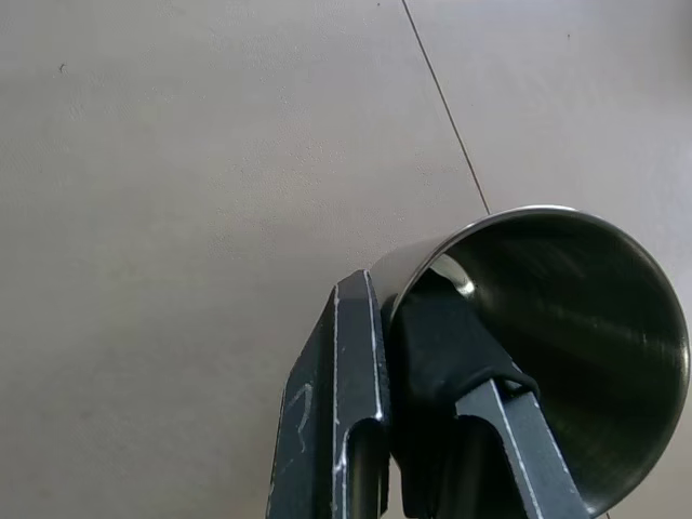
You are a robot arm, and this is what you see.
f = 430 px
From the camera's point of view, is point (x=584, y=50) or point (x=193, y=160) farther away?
I'd go with point (x=584, y=50).
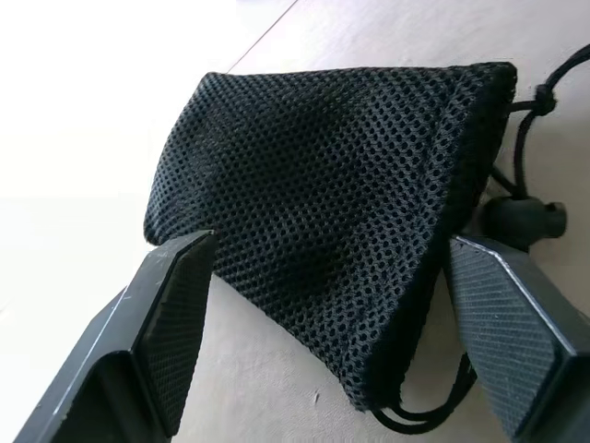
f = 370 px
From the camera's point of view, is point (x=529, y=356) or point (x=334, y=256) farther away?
I'd go with point (x=334, y=256).
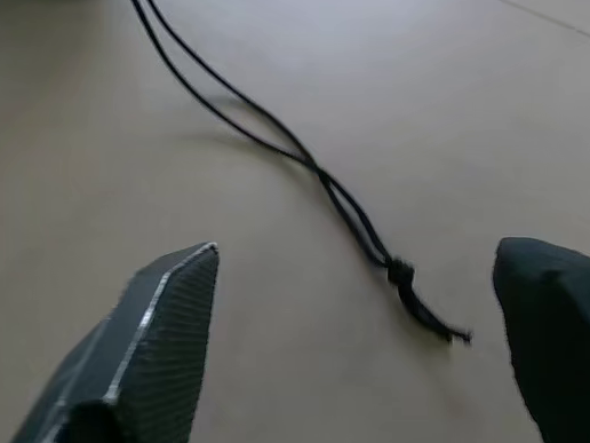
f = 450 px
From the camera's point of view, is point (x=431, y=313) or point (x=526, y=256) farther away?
I'd go with point (x=431, y=313).
